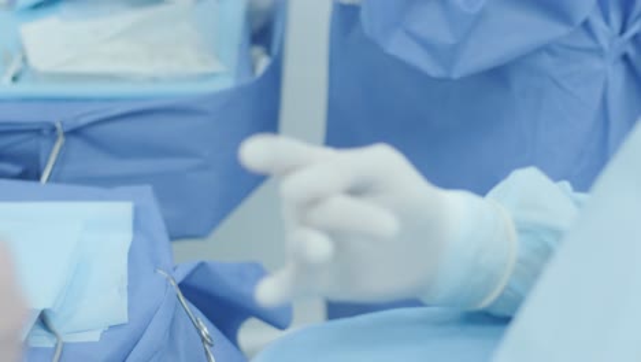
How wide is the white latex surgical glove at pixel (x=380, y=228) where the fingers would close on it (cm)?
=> 11.3 cm
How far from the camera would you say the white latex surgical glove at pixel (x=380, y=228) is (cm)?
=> 98.3 cm
